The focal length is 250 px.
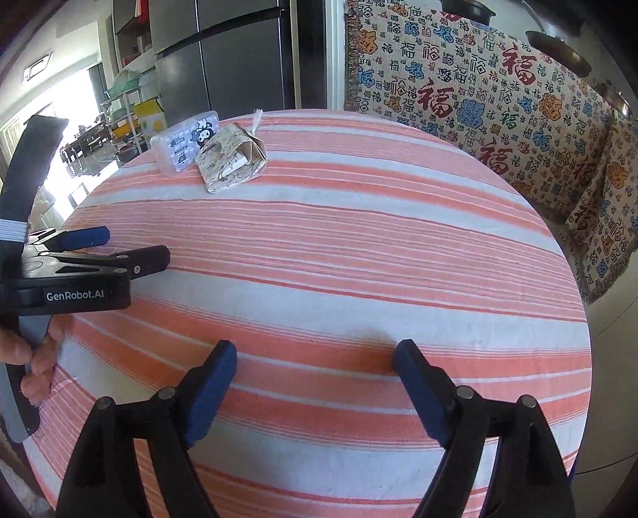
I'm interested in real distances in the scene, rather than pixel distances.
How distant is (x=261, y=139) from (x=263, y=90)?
0.662 meters

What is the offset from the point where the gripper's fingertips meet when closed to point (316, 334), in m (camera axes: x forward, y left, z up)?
(-0.003, 0.001, 0.005)

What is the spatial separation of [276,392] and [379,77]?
83.8 cm

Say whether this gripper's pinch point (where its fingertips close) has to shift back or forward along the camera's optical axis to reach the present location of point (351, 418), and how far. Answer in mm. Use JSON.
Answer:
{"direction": "back", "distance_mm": 31}

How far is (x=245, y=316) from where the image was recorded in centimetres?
13.2

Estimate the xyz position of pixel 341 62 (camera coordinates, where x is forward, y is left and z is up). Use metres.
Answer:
(0.556, -0.081, 0.662)

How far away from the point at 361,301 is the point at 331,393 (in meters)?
0.055

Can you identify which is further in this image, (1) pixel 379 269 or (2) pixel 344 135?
(2) pixel 344 135

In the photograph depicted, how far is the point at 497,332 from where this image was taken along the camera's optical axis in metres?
0.120

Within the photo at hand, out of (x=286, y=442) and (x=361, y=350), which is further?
(x=361, y=350)

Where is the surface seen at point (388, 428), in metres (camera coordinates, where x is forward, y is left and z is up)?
(0.094, -0.033, -0.071)

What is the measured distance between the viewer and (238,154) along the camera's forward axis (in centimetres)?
20.1

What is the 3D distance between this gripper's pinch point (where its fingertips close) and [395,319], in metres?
0.044

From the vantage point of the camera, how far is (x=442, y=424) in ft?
0.204

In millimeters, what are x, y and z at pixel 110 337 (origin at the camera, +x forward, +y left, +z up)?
(120, 139, -43)

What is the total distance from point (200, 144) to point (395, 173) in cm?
22.5

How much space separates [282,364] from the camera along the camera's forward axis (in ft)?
0.378

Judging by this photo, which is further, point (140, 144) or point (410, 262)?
point (140, 144)

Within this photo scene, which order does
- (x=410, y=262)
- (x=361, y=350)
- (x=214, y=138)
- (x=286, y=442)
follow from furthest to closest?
1. (x=214, y=138)
2. (x=410, y=262)
3. (x=361, y=350)
4. (x=286, y=442)

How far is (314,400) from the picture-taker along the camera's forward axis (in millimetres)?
104

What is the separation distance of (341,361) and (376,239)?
9.1 cm

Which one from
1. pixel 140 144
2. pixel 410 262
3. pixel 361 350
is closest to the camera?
pixel 361 350

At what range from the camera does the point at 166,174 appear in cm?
24.1

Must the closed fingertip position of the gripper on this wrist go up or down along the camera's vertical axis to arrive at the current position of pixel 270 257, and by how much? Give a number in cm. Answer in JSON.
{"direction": "up", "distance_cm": 4.7}

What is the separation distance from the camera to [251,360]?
11.6 cm

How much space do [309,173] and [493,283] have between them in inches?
7.46

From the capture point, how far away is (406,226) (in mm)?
178
